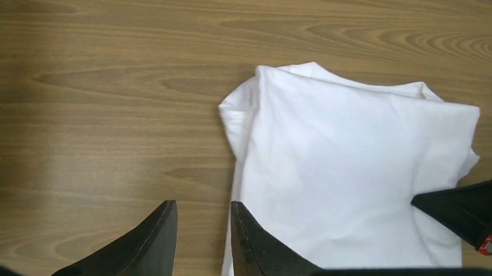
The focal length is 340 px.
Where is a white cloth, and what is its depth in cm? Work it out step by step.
Pixel: (334, 152)
Edge pixels: (233, 151), (452, 186)
Apparent size = √((452 - 233)² + (186 - 151)²) = 222 px
Real size ≈ 25.1 cm
Distance = focal length · real size / apparent size = 340 · 25.1 / 222 = 38.4 cm
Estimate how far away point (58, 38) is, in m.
0.34
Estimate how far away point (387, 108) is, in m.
0.37
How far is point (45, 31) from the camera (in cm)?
33.3
